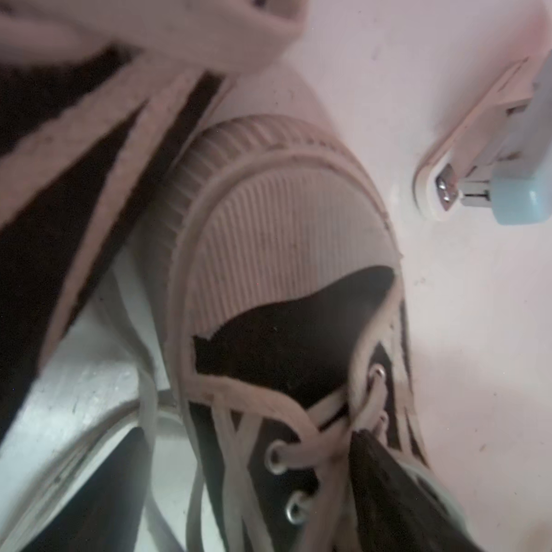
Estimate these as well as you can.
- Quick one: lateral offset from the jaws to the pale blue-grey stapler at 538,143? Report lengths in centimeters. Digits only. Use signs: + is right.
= 11.7
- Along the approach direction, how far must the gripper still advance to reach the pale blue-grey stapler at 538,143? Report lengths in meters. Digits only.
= 0.068
